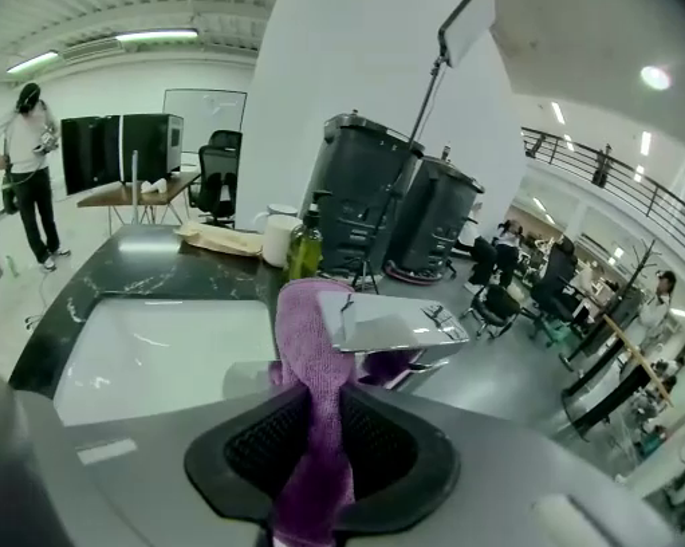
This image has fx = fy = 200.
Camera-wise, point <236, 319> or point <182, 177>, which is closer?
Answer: Point <236, 319>
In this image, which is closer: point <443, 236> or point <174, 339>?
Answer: Point <174, 339>
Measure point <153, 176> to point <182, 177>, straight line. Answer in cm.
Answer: 27.2 centimeters
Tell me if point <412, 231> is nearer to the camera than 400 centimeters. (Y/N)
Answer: Y
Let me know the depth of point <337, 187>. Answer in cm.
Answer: 108.9 centimeters
